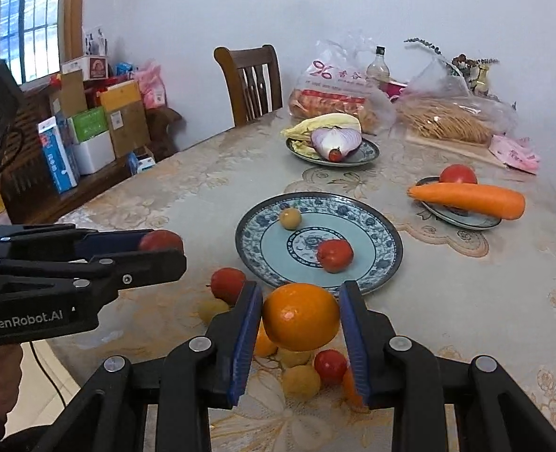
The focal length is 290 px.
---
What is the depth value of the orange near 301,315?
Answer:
11.0 cm
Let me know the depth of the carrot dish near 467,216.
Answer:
35.9 cm
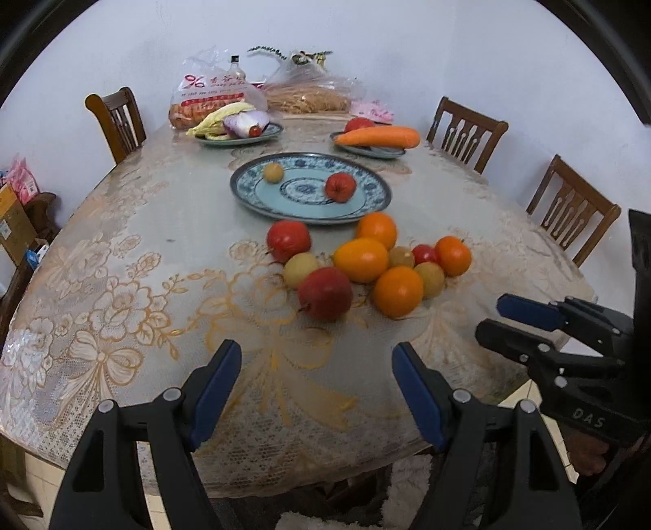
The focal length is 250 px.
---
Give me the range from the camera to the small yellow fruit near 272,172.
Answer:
25.0 cm
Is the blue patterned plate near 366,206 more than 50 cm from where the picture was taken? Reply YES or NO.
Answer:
NO
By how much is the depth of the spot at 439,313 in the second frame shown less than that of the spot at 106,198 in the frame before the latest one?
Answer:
22.7 cm
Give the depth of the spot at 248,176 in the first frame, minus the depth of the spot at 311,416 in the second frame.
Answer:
33.7 cm
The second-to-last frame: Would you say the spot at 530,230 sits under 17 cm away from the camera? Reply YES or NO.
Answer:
NO
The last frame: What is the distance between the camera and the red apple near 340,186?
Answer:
23.3 cm
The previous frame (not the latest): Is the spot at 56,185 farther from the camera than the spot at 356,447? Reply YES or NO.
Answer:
YES
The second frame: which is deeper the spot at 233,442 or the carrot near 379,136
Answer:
The carrot near 379,136
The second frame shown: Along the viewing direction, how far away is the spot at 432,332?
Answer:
15.5 cm
